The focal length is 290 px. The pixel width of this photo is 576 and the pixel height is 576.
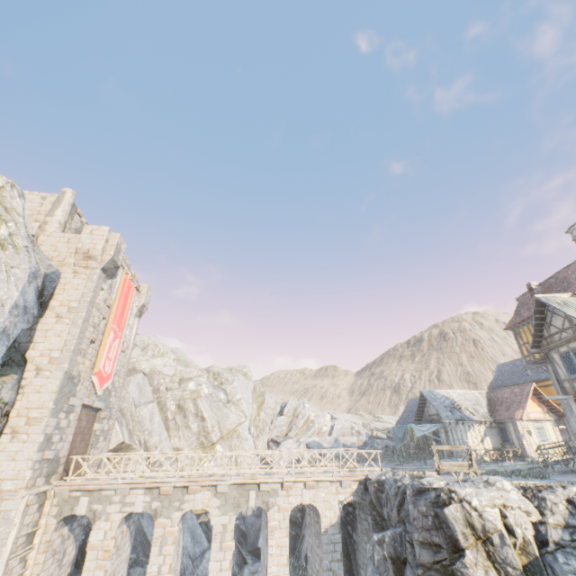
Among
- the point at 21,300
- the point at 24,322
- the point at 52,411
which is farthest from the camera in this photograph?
the point at 52,411

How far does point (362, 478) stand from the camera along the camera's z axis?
17.5m

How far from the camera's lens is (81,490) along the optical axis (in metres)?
15.3

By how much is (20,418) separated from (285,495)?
14.5 m

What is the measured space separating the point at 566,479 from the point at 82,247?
30.8 m

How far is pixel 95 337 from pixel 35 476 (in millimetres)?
7515

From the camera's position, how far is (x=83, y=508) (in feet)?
49.1

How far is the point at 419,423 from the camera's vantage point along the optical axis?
30750 mm

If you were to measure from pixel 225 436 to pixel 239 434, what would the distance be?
70.8 inches

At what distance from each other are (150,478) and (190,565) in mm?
11213

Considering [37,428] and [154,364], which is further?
[154,364]

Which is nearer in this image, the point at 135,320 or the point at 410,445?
the point at 135,320

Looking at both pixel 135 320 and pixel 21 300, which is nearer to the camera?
pixel 21 300

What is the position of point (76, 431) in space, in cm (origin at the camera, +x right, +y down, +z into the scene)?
(-1281, 868, 1741)

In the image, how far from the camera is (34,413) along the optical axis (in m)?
14.5

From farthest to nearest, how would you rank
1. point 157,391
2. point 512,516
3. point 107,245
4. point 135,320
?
point 157,391 > point 135,320 > point 107,245 > point 512,516

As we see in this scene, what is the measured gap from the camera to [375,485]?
16266mm

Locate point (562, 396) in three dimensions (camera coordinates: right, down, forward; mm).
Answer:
(16110, 6354, 16875)

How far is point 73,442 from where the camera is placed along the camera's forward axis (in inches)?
677

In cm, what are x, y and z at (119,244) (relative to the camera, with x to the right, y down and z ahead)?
(-1169, -302, 1995)

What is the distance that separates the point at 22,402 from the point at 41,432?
1.93 meters

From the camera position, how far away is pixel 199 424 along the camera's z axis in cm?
3180

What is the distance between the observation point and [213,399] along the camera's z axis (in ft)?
115
